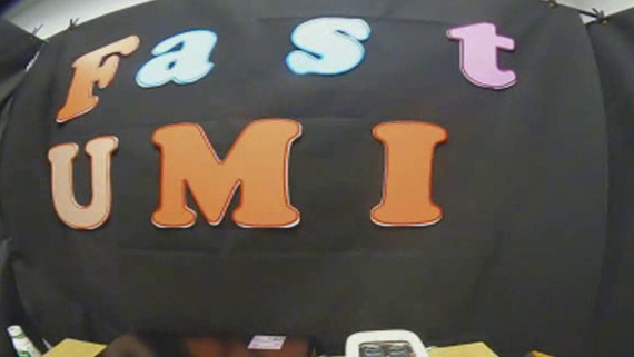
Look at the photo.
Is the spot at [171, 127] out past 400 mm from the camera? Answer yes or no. Yes
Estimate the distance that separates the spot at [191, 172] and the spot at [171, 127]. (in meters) 0.144 m
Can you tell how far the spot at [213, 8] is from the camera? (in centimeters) 87.8 cm
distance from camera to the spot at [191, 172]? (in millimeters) 829 mm
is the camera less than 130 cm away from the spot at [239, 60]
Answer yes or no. Yes
